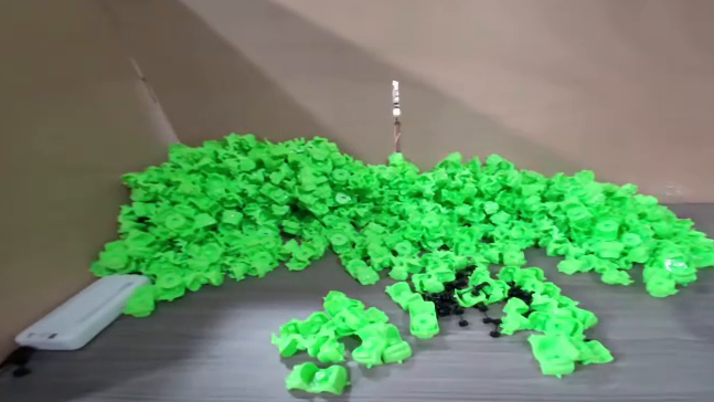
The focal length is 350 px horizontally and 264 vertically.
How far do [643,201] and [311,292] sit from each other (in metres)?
0.58

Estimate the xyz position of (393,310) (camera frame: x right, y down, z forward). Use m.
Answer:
(0.047, 0.187, 0.426)

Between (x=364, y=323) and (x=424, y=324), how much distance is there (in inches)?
2.81

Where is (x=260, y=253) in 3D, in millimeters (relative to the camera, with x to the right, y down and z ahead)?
(-150, 112, 568)

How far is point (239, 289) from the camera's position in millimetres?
519

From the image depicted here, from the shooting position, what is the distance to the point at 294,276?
540mm

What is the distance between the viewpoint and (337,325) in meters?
0.38

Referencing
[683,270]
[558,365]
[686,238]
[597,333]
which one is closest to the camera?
[558,365]

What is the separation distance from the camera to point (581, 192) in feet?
1.75

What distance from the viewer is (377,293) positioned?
1.536 ft

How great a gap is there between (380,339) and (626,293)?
35.2cm

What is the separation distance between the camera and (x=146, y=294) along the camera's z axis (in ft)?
1.64

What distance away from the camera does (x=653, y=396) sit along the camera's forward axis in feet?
0.86

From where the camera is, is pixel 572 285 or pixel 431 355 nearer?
pixel 431 355

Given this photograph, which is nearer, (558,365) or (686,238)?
(558,365)

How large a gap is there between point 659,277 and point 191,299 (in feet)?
2.15

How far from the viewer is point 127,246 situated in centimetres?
54.6

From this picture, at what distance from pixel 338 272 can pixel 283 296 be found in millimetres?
90

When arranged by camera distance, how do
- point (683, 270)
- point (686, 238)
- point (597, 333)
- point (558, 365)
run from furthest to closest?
point (686, 238)
point (683, 270)
point (597, 333)
point (558, 365)

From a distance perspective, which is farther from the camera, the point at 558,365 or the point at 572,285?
the point at 572,285

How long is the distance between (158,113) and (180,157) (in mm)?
103

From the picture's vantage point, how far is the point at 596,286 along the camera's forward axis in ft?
1.45

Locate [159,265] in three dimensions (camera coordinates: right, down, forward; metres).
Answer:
(-0.289, 0.131, 0.546)
